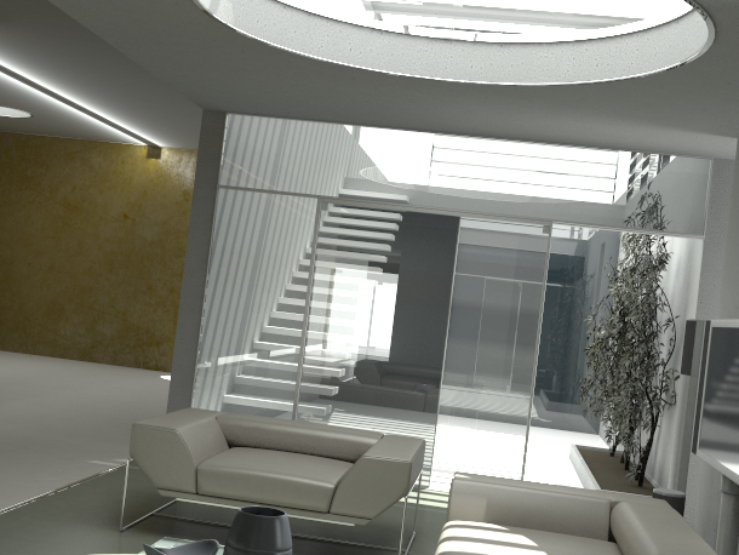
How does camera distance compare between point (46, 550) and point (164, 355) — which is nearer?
point (46, 550)

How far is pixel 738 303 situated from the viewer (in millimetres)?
6526

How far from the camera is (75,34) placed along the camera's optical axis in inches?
355

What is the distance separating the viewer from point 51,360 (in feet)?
50.6

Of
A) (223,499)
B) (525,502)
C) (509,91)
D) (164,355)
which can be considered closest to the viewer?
(525,502)

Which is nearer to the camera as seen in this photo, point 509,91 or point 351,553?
point 351,553

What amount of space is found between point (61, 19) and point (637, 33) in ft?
16.0

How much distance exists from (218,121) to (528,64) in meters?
3.06

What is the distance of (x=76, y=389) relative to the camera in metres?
12.0

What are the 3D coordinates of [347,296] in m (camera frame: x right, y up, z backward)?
(-0.17, -0.14, -8.21)

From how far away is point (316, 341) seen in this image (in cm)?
823

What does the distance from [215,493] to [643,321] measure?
181 inches

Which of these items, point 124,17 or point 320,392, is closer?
point 124,17

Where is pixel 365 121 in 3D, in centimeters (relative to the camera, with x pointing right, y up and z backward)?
(-3, 118, -814)

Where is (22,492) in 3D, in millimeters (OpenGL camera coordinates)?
(-2030, -1258, -6247)

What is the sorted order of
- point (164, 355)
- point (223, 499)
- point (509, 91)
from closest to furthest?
point (223, 499)
point (509, 91)
point (164, 355)

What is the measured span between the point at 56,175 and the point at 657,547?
45.0 ft

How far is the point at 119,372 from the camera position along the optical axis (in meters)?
14.8

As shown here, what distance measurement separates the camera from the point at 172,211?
15.8 m

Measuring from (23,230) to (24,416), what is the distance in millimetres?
7303

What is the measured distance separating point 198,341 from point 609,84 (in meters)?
3.91

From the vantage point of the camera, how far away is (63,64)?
10419 mm

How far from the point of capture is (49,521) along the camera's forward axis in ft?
18.4
